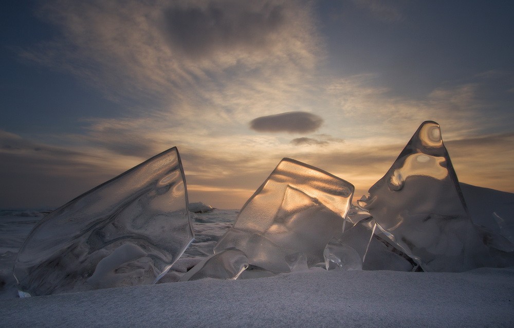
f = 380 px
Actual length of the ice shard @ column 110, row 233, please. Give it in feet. 2.2 ft.
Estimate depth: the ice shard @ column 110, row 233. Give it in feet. 4.5 ft.
